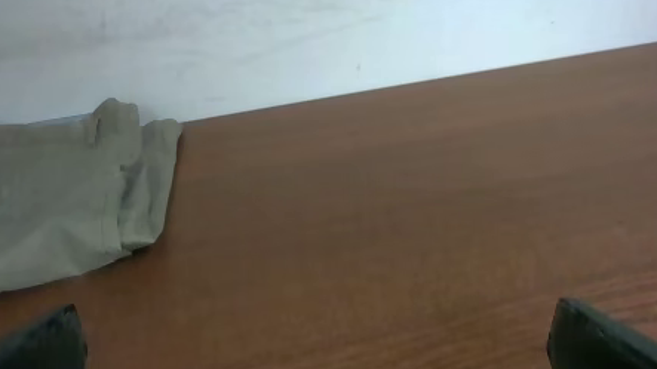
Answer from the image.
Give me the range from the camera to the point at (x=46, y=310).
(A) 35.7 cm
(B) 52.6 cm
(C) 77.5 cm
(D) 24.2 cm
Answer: (A)
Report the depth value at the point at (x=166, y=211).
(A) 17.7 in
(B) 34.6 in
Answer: (A)
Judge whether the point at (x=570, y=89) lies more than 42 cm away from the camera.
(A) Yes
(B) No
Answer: (A)
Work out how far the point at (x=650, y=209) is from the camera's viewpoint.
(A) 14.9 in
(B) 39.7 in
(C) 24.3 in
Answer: (A)
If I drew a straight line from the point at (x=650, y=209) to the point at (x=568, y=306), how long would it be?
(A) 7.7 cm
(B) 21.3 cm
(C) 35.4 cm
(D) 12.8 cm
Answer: (C)
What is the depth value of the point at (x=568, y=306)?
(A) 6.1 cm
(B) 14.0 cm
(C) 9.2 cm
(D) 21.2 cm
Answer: (C)
